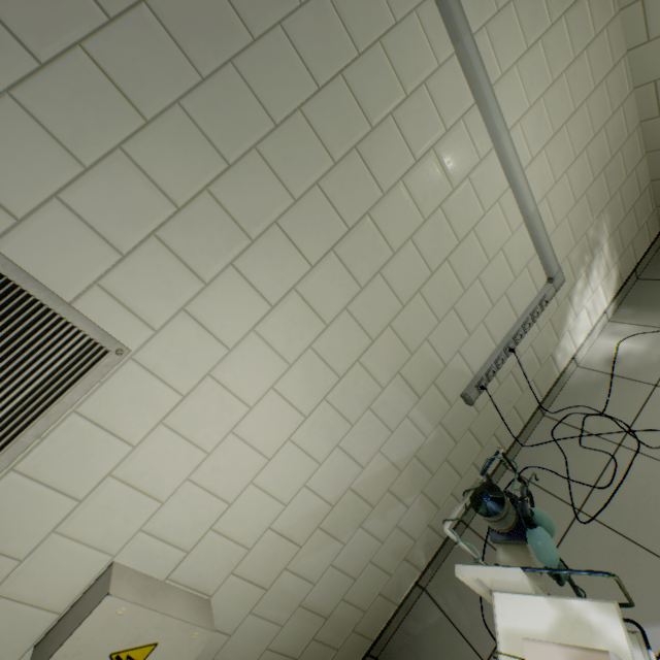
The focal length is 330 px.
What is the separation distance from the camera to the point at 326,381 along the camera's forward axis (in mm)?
1593

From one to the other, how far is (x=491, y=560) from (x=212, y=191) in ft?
8.54

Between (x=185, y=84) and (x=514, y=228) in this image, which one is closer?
(x=185, y=84)

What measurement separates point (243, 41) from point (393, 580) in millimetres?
2846

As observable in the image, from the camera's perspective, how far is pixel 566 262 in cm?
234

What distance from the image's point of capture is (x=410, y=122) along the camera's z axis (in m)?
1.56

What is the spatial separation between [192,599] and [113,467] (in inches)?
28.1

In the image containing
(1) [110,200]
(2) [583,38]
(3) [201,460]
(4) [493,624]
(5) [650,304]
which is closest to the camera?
(1) [110,200]

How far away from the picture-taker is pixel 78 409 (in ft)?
3.77

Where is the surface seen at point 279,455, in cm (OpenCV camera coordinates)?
(-23, 59, 155)

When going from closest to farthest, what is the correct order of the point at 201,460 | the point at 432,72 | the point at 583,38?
the point at 201,460 → the point at 432,72 → the point at 583,38

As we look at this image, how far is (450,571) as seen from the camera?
7.17 feet

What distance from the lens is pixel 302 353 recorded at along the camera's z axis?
1.51m

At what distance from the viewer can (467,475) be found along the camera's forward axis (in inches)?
88.2

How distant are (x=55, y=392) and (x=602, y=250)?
3423mm

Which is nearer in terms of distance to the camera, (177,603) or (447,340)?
(177,603)

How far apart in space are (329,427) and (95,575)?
3.54 ft

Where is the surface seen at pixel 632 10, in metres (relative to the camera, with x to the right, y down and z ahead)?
(1.90, -2.00, 2.07)

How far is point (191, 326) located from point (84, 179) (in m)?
0.57

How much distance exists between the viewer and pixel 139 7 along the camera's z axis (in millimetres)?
1037

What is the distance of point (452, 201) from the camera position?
1.76 metres

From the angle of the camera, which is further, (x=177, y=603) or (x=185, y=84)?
(x=177, y=603)

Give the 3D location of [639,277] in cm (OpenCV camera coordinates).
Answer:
(264, -44, 281)
